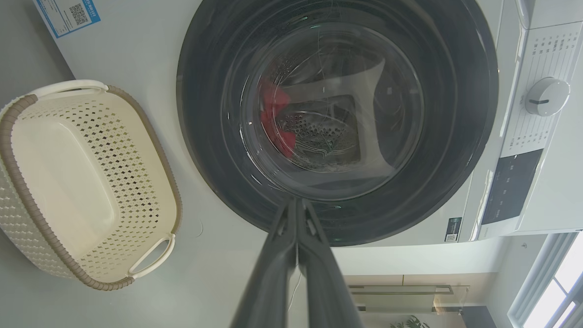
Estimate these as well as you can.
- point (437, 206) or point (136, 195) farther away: Point (136, 195)
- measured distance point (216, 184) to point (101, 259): 22.3 centimeters
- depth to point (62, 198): 40.0 centimeters
